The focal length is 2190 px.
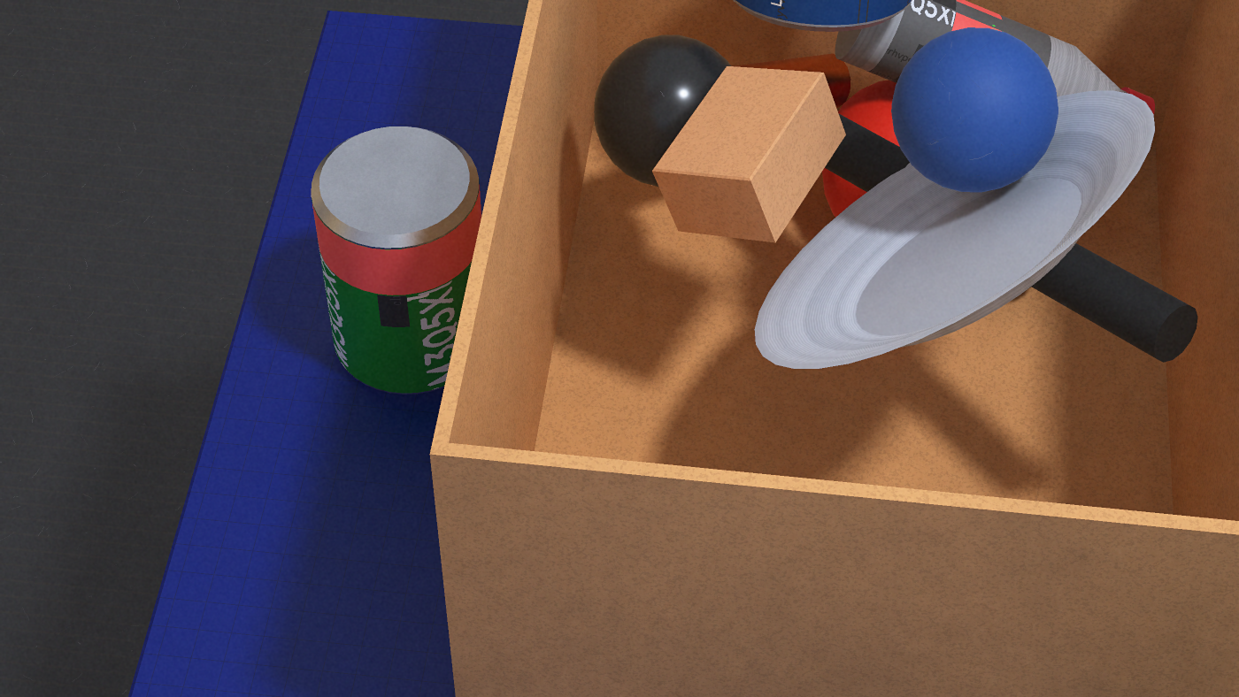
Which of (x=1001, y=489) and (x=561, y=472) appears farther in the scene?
(x=1001, y=489)

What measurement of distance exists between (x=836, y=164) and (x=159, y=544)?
2.959 ft

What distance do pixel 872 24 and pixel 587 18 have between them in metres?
0.165

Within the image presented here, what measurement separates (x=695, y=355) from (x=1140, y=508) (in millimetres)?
217

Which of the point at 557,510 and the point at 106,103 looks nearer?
the point at 557,510

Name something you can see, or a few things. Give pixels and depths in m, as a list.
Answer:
- can (396, 252): 0.946 m

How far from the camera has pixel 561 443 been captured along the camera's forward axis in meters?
1.006

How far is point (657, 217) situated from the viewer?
1.095 meters

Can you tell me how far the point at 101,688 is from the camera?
1.636 meters

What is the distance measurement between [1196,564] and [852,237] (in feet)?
0.836

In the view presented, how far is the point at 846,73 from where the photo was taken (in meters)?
1.057

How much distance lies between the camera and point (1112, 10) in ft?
3.474

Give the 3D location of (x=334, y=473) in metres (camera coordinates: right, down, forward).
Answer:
(-0.130, 0.057, 0.998)

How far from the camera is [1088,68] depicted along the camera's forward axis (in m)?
1.018

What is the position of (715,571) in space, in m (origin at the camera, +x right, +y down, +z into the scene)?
(0.034, 0.078, 0.765)

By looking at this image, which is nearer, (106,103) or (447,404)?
(447,404)

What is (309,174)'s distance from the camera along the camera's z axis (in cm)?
111.7

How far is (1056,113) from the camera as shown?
87.8 cm
